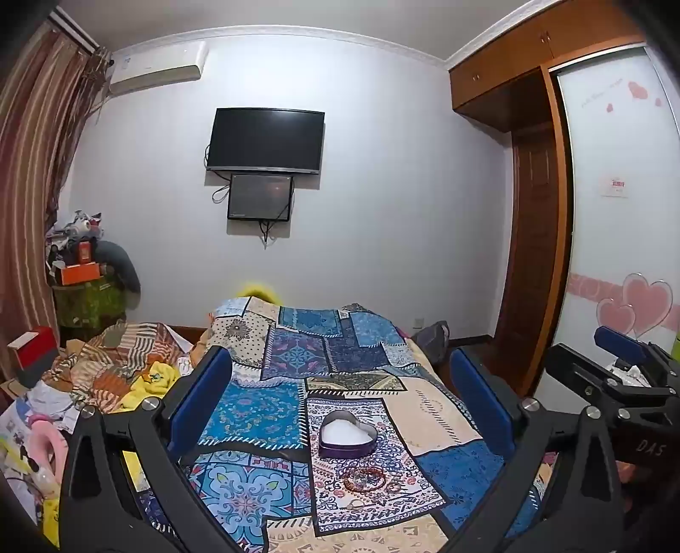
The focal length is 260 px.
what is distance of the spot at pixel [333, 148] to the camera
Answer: I'd estimate 5.2 ft.
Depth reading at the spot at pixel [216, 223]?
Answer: It's about 5.0 ft away.
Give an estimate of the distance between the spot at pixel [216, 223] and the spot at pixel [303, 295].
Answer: 2.4 ft
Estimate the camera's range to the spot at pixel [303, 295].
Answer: 5.7 ft or so.
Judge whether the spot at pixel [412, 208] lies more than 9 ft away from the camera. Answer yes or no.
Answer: no
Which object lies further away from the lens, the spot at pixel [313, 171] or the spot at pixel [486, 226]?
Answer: The spot at pixel [486, 226] is further.
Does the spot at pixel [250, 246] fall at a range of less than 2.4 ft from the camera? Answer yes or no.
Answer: no
